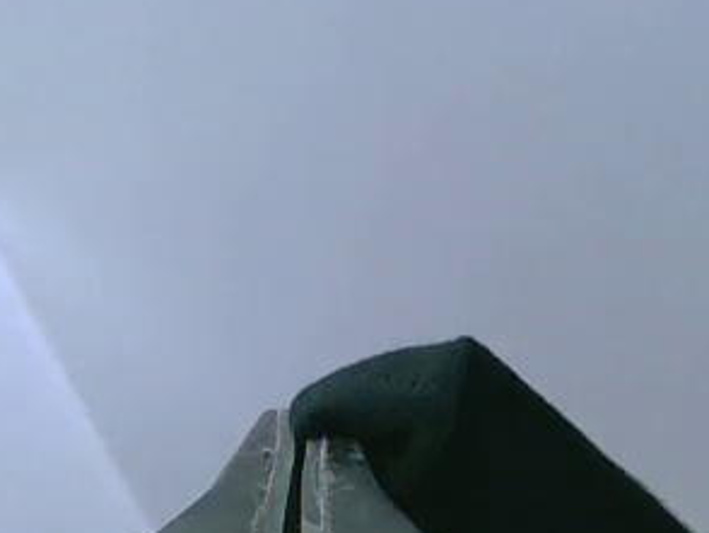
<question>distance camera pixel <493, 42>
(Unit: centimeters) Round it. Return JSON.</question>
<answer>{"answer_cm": 79}</answer>
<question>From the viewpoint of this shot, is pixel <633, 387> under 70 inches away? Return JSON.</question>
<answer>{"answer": true}</answer>
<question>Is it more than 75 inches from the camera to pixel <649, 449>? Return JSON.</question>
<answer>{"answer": false}</answer>
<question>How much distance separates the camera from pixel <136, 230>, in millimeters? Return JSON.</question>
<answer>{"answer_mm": 1016}</answer>
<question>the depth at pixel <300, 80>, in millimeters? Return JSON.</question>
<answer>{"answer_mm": 876}</answer>
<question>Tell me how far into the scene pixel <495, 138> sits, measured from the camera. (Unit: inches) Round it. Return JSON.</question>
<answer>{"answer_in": 32}</answer>
